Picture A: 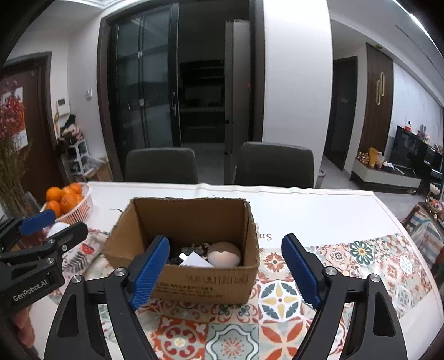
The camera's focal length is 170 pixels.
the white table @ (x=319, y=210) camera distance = 51.0 cm
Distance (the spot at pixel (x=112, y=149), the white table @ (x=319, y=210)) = 187.4 cm
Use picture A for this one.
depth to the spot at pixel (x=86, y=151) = 141.5 cm
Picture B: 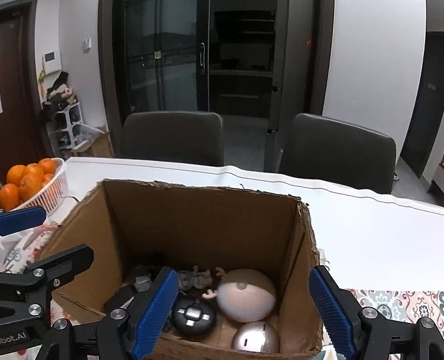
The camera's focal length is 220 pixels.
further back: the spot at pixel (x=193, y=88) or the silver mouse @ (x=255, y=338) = the spot at pixel (x=193, y=88)
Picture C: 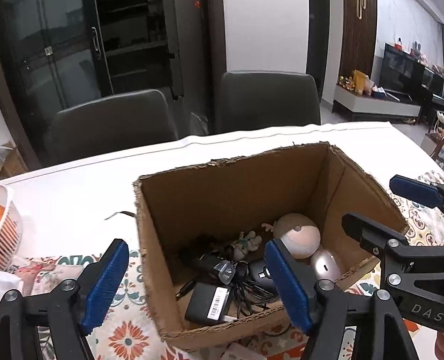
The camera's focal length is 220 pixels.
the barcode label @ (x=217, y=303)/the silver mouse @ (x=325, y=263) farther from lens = the silver mouse
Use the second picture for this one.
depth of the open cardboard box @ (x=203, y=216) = 22.6 cm
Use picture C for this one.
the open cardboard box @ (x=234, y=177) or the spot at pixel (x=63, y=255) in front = the open cardboard box @ (x=234, y=177)
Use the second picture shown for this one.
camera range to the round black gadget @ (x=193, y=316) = 20.1 cm
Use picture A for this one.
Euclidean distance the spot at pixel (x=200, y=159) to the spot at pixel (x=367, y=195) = 244.5 cm
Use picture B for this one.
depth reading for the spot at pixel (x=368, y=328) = 5.0 cm
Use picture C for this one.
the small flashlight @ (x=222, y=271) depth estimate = 21.8 cm
